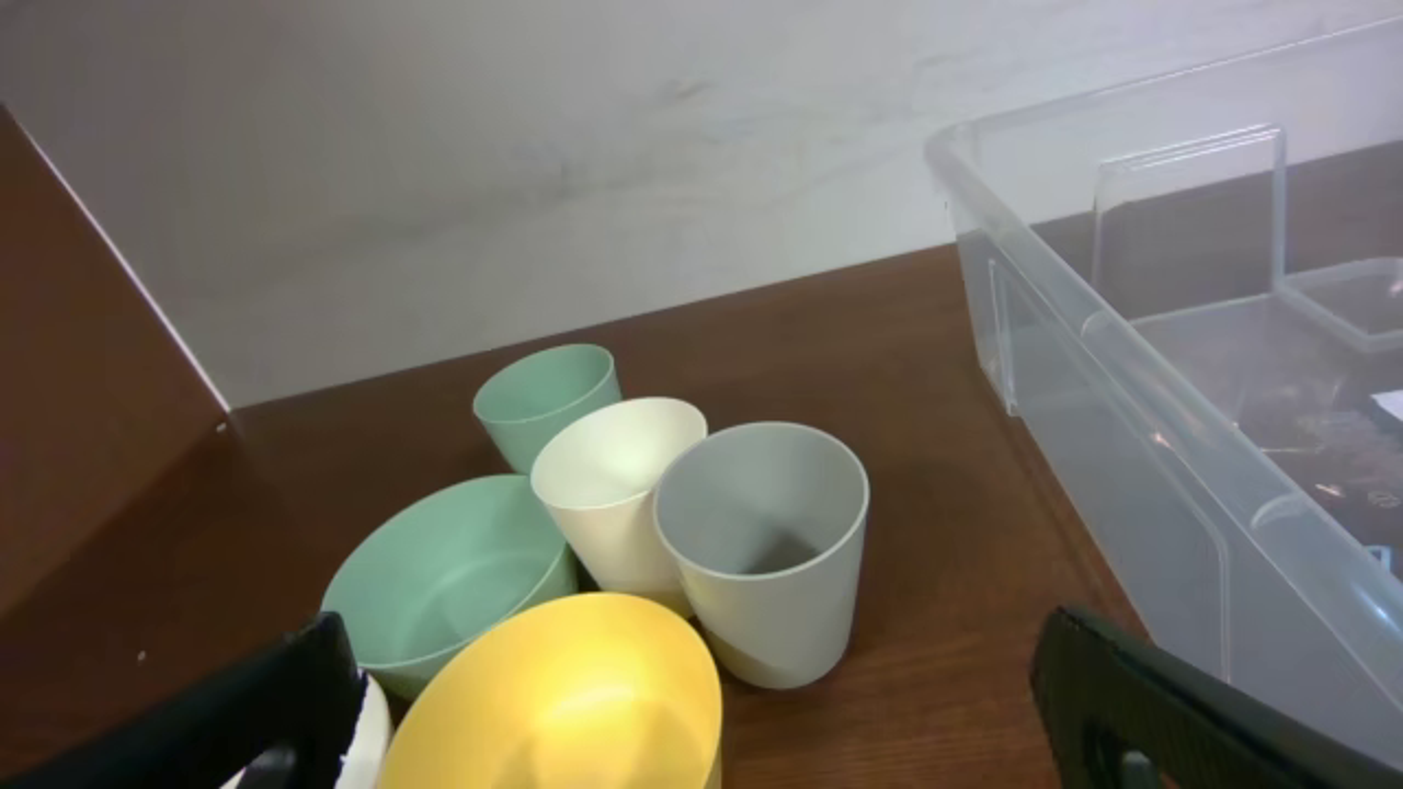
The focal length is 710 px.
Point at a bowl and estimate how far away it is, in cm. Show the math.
Position in the image: (573, 702)
Edge pixels: (428, 690), (720, 690)
Apparent span = 720 − 428 = 292 px
Actual span ≈ 10.9 cm
Distance = focal length × actual span ÷ apparent span = 710 × 10.9 ÷ 292 = 26.5 cm
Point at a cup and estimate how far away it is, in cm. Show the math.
Position in the image: (761, 494)
Edge pixels: (762, 424), (762, 687)
Apparent span = 687 − 424 = 263 px
Actual span ≈ 9.8 cm
Distance = focal length × actual span ÷ apparent span = 710 × 9.8 ÷ 263 = 26.5 cm
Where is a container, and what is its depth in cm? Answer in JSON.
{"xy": [1176, 204], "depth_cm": 40.7}
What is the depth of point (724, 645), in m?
0.26
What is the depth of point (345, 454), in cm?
55.7
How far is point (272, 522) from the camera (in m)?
0.50
